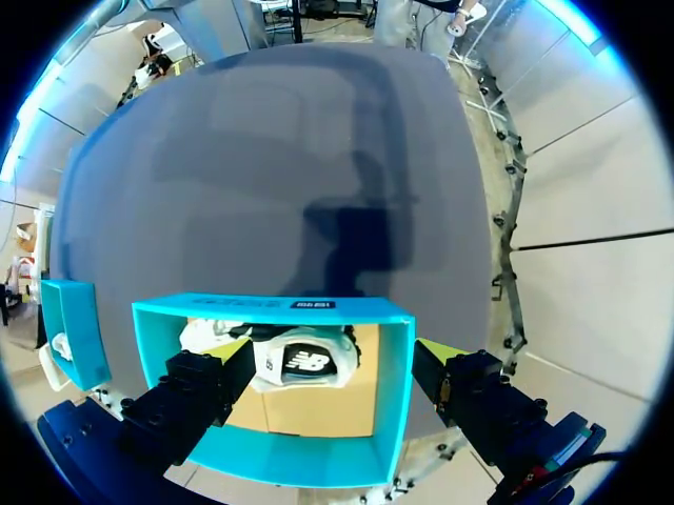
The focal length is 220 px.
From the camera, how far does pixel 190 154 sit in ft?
1.197

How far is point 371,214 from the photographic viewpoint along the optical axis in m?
0.365

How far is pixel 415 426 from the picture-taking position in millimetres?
342

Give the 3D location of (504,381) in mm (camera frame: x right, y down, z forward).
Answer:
(64, 47, 55)

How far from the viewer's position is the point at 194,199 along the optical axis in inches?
14.20

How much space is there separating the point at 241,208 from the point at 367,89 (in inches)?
14.30

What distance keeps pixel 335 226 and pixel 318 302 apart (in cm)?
13.0

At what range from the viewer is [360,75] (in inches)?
15.00

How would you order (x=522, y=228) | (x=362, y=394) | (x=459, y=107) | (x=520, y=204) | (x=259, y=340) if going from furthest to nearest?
(x=520, y=204) → (x=522, y=228) → (x=459, y=107) → (x=362, y=394) → (x=259, y=340)

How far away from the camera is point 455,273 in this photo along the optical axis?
0.364 m

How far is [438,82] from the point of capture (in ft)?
1.268

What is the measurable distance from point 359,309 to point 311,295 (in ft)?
0.396

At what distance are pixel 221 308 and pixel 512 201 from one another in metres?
1.743

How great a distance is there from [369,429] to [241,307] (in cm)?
34.4

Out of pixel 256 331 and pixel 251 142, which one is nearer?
pixel 256 331

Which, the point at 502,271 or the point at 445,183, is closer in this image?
the point at 445,183

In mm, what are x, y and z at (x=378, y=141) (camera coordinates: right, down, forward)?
(82, -218, 373)

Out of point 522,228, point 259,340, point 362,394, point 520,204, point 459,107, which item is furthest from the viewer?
point 520,204

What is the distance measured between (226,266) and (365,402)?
35.1 cm

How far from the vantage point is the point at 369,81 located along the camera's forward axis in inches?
14.98

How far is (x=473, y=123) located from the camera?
1.198 metres

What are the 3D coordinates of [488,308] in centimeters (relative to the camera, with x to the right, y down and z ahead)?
(30.8, 10.3, 36.3)

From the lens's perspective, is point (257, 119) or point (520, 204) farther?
point (520, 204)
